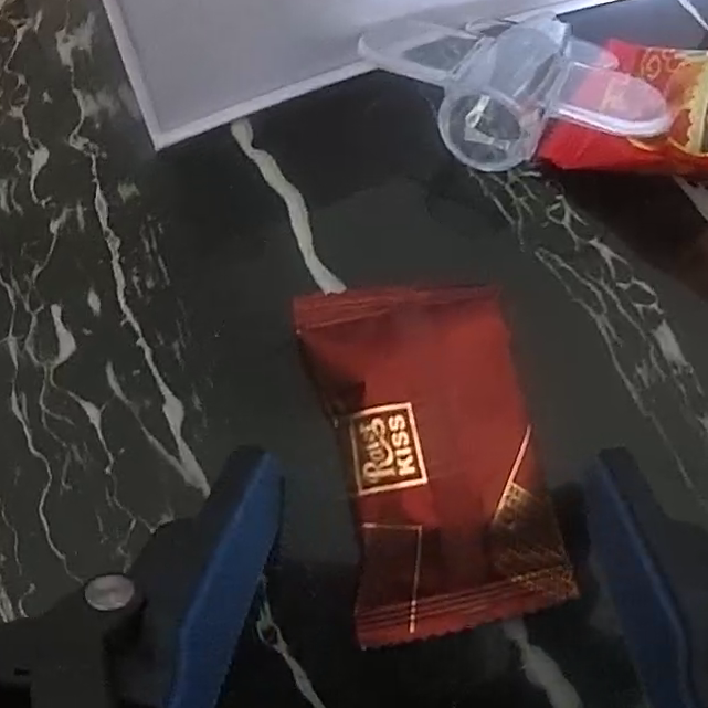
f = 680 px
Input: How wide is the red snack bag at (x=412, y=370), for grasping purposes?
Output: 36 millimetres
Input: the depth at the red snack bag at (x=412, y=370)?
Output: 132 millimetres
